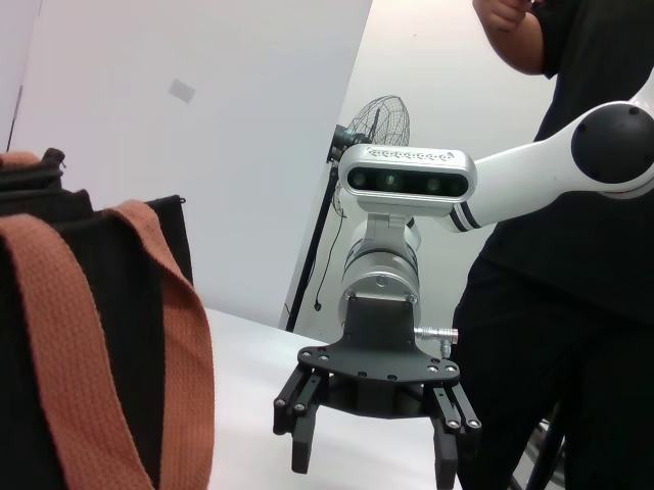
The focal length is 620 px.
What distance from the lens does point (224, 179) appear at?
82.2 centimetres

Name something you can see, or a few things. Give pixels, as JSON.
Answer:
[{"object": "standing fan", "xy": [377, 124]}]

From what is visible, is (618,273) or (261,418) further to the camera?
(618,273)

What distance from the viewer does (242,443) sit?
0.515 meters

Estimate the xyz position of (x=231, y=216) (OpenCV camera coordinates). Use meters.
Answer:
(-0.119, -0.041, 0.831)

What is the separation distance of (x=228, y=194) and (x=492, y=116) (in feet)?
6.458

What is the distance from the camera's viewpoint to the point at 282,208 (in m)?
0.829

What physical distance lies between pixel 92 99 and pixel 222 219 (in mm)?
225

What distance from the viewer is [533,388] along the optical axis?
855 mm

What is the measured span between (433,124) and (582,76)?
70.38 inches

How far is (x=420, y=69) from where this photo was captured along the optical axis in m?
2.518

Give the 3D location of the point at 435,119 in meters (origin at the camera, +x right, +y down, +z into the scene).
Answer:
(0.473, -0.525, 2.559)

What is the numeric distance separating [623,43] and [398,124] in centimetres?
183.4

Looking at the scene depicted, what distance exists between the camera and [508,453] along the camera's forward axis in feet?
2.965

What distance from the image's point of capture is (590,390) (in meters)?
0.824

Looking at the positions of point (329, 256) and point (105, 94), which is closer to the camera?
point (105, 94)

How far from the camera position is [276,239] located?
83.7 cm

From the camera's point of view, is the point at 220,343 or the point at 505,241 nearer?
the point at 220,343
